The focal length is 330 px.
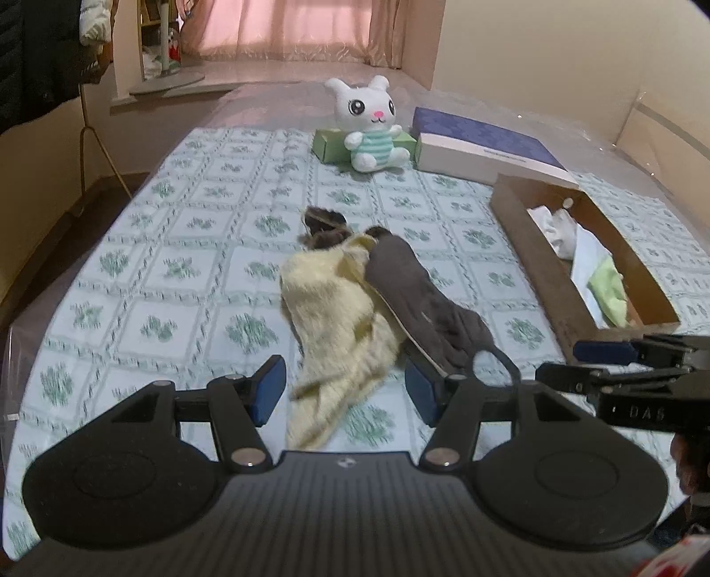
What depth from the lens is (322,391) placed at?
9.06 inches

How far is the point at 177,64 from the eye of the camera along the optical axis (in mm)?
1447

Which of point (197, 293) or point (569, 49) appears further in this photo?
point (569, 49)

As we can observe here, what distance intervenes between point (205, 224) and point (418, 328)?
31.1 centimetres

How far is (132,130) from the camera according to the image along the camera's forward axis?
1220mm

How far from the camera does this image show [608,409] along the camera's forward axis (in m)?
0.125

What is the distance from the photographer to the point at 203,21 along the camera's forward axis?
1.424 m

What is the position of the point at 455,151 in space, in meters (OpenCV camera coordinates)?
(0.207, -0.247, 0.570)

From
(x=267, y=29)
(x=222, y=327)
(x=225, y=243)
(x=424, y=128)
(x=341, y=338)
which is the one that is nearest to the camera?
(x=341, y=338)

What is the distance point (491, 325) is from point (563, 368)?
0.175m

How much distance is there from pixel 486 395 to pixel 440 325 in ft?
0.797

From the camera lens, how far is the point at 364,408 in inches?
10.54

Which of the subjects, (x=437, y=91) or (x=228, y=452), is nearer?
(x=228, y=452)

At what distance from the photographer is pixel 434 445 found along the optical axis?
6.5cm

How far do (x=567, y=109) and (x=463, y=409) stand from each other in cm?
183.8

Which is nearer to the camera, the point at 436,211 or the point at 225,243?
the point at 225,243

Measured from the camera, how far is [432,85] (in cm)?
122.3

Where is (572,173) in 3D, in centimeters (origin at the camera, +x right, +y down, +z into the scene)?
(64.8, -30.9, 74.8)

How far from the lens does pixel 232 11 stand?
143.3 centimetres

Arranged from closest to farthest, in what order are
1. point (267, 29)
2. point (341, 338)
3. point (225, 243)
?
point (341, 338)
point (225, 243)
point (267, 29)

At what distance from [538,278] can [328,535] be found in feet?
1.434

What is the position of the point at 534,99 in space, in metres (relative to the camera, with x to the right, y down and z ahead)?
(0.906, -0.876, 1.225)

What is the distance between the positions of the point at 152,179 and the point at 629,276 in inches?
32.77
